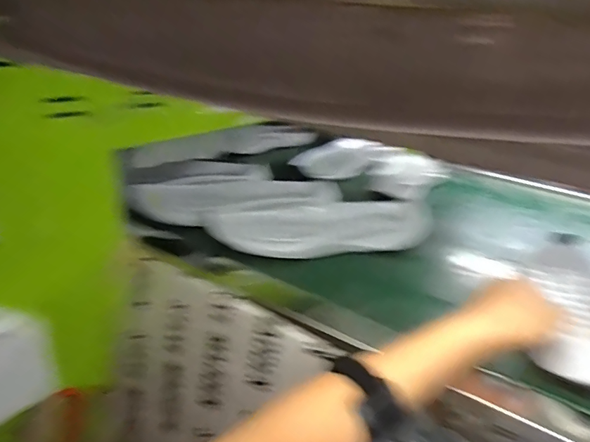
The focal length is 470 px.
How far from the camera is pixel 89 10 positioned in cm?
35.4

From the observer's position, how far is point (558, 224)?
756 mm

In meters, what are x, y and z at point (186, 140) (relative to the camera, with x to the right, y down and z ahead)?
(-0.147, -0.109, 0.644)

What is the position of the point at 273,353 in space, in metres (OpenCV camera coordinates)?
(-0.021, 0.135, 0.477)

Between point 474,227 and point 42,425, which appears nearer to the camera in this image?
point 42,425

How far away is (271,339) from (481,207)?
490 mm

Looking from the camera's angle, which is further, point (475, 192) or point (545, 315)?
point (475, 192)

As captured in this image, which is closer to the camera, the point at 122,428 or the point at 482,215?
the point at 122,428

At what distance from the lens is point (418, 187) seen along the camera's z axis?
0.839 m

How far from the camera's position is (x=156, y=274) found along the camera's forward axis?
1.837 feet

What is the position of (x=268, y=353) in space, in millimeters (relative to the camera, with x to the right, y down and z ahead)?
(-27, 136, 481)

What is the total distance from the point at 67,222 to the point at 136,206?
0.540 feet

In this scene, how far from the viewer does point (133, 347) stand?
1.946ft

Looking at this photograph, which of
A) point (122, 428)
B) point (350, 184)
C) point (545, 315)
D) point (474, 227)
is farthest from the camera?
point (350, 184)

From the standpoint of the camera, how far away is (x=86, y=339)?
572mm

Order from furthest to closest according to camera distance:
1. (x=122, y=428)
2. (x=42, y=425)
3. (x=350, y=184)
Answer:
(x=350, y=184) → (x=122, y=428) → (x=42, y=425)

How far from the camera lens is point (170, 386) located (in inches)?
23.14

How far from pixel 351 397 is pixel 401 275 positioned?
32.6 cm

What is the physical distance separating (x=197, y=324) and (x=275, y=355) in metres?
0.112

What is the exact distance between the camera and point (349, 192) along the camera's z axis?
0.786 meters

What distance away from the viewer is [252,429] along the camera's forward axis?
0.288 meters

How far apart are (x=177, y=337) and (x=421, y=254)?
12.81 inches
